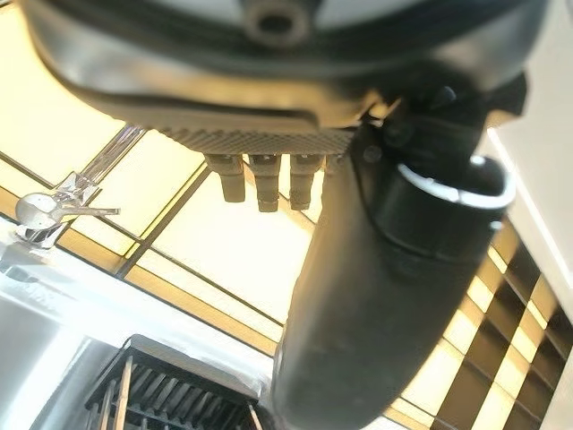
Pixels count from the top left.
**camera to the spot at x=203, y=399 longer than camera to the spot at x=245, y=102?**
yes

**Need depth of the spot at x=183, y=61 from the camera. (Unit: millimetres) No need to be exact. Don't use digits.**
forty-six millimetres

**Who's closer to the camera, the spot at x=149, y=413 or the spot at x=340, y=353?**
the spot at x=340, y=353

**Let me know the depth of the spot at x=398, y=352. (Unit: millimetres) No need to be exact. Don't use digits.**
sixty-nine millimetres

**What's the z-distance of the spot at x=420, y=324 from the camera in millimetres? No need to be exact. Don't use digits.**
sixty-four millimetres

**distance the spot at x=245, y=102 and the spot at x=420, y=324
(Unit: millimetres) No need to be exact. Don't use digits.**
sixty-two millimetres

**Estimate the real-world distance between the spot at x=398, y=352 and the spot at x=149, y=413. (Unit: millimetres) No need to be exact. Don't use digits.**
three hundred eighty-six millimetres

